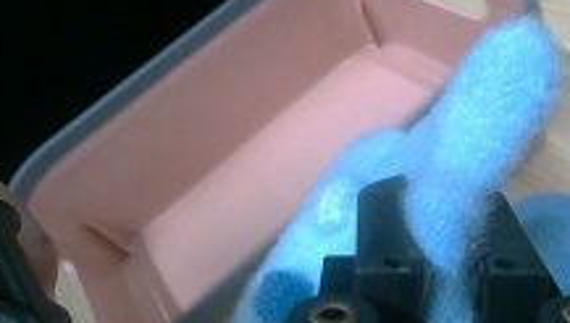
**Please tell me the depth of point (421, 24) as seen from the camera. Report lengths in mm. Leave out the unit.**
365

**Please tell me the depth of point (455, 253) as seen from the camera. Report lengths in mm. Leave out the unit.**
79

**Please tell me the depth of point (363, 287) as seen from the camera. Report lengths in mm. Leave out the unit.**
76

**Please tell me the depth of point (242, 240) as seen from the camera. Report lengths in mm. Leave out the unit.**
355

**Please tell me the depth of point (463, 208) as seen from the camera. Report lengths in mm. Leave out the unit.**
81

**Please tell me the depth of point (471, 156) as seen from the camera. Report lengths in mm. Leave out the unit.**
84

